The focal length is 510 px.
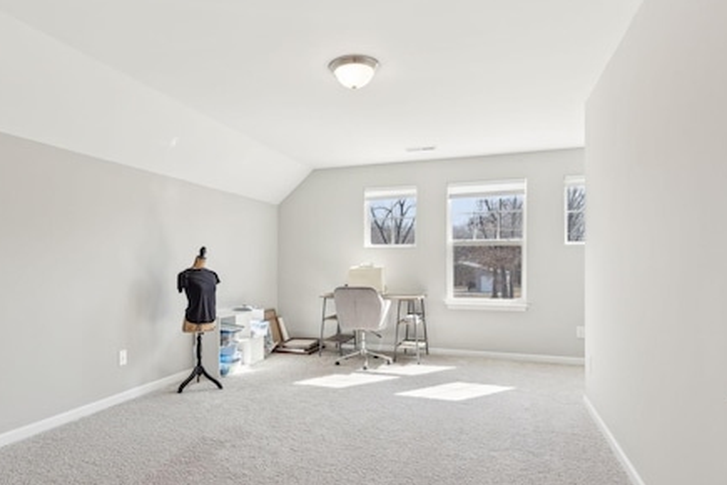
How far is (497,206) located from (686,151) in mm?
4297

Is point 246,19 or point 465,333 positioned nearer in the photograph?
point 246,19

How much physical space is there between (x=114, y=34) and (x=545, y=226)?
4818mm

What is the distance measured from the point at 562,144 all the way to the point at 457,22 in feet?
11.0

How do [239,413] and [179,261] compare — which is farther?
[179,261]

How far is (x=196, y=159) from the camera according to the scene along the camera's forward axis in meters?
4.78

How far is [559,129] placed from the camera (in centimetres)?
509

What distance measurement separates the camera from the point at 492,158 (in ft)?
20.4

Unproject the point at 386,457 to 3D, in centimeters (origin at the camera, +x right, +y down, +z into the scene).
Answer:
(13, 126, 301)

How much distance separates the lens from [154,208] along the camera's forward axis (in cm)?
446

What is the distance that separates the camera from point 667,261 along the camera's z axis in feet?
7.15

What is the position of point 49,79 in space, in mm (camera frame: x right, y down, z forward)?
(-1913, -991, 2998)

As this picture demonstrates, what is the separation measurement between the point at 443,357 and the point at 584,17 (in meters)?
4.14

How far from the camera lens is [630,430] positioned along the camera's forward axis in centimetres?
279

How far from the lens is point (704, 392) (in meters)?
1.83

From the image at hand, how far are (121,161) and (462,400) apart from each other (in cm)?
340

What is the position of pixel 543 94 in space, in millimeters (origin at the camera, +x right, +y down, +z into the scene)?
(1348, -1115, 4032)

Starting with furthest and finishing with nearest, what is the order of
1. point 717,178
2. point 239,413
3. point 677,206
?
point 239,413
point 677,206
point 717,178

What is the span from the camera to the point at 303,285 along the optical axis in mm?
6793

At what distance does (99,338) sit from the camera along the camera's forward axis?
3800 millimetres

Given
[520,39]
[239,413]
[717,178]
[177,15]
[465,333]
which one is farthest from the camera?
[465,333]

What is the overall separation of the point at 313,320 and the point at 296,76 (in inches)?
154
